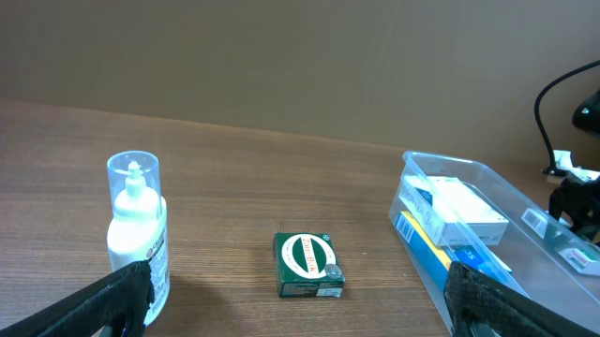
If I draw an arrow from the gripper to the bottle at (138, 234), does it point left or right? left
If the container at (545, 277) were pushed a little toward the left edge of the frame, would it get farther from the centre? no
Of left or right, which half of the picture contains the part of the container at (545, 277)? right
